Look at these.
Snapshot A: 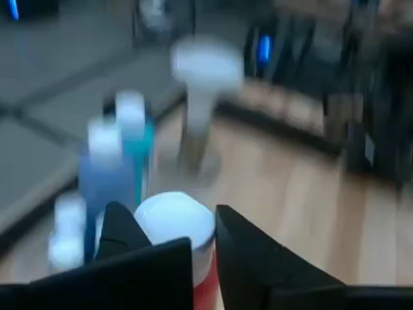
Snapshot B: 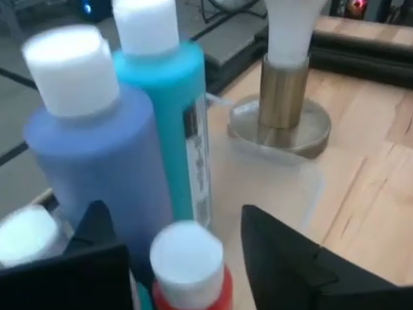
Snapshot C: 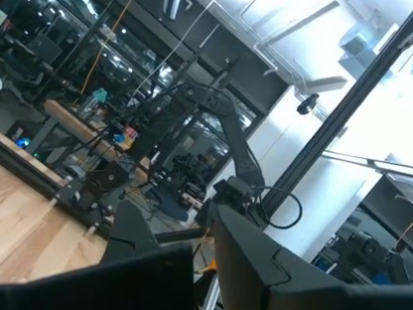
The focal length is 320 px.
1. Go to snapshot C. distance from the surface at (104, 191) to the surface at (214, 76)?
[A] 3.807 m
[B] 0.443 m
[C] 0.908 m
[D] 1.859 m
A
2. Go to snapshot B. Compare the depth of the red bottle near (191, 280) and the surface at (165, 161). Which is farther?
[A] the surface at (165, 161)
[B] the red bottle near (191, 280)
A
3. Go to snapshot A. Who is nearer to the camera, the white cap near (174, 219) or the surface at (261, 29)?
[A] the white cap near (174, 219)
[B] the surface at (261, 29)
A
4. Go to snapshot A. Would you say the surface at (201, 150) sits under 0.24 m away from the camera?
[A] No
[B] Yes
A
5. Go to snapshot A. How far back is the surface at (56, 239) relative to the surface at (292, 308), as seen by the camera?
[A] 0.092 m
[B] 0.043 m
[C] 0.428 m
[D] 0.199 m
D
